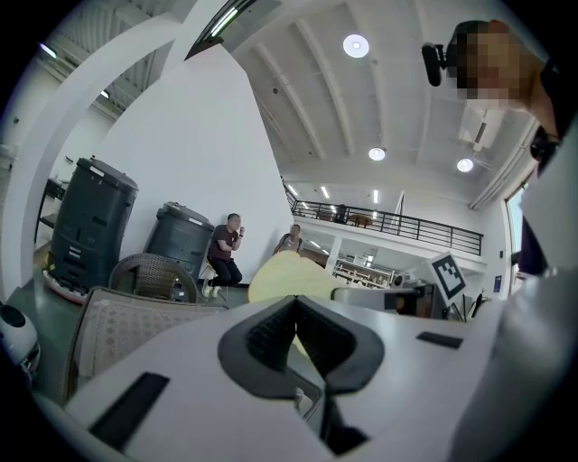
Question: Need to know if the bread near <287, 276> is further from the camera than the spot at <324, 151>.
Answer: No.

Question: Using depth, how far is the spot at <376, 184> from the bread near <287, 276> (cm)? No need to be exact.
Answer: My estimate is 653cm.

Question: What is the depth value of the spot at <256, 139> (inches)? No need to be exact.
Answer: Looks like 89in.

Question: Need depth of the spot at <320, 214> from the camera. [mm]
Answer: The depth is 5908mm.

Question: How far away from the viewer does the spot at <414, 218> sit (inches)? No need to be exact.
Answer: The spot at <414, 218> sits about 149in away.

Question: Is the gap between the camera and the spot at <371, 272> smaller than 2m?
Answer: No.

